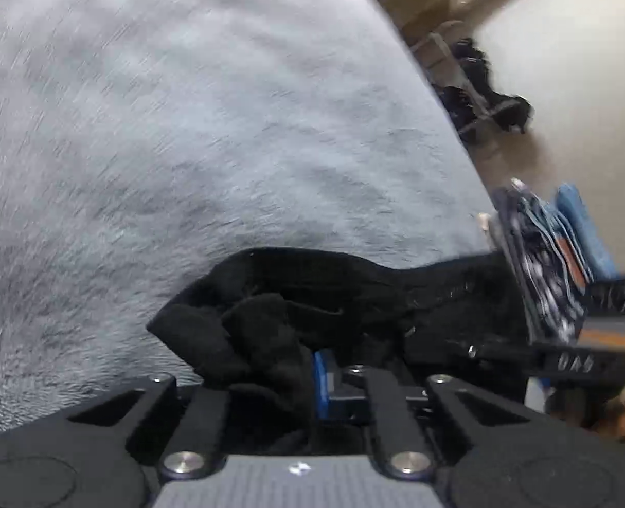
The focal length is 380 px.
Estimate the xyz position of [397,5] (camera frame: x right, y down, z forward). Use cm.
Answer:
(37.7, -106.9, 136.9)

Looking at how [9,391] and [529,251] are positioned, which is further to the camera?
[529,251]

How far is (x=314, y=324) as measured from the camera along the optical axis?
15.2 centimetres

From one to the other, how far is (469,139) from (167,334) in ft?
4.988

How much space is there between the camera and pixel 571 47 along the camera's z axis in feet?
3.536

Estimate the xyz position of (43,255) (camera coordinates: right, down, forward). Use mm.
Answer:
(-81, 0, 95)

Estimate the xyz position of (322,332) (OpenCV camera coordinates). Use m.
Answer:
(0.004, 0.032, 0.154)

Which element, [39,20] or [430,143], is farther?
[430,143]

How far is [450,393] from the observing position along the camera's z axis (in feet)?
0.285

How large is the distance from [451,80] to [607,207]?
765mm

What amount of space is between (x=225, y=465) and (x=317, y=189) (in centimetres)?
16.8

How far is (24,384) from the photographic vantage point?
7.6 cm

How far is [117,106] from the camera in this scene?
13.6cm

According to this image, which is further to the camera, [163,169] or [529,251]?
[529,251]

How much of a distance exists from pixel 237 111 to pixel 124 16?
8.6cm

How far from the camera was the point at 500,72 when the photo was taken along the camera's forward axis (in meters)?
1.296

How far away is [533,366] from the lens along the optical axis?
5.74 inches

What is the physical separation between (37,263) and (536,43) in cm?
169.5

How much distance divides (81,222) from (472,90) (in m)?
1.464

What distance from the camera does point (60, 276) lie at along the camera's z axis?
0.097 m

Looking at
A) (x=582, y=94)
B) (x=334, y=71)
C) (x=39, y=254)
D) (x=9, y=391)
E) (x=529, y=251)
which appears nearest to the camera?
(x=9, y=391)

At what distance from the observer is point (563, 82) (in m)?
1.132

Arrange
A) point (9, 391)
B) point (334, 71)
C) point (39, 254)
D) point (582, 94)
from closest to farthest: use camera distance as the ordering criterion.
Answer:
point (9, 391) < point (39, 254) < point (334, 71) < point (582, 94)
